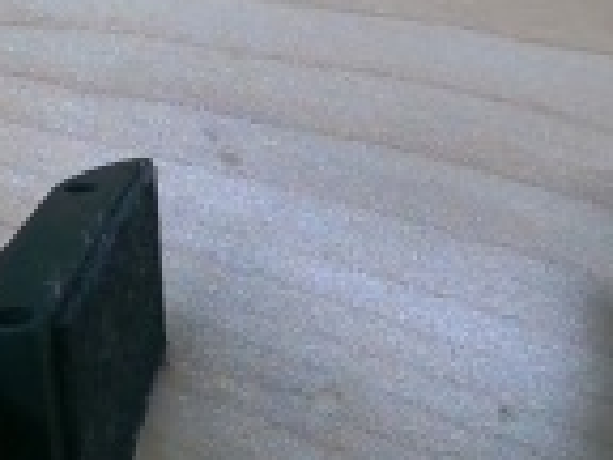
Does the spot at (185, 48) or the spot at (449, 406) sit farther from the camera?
I think the spot at (185, 48).
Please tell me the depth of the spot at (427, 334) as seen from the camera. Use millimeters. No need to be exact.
It's 110 mm away.
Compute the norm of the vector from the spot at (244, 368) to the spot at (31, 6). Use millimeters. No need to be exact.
Best guess: 63 mm.
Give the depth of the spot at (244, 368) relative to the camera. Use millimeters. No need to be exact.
That's 108 mm.
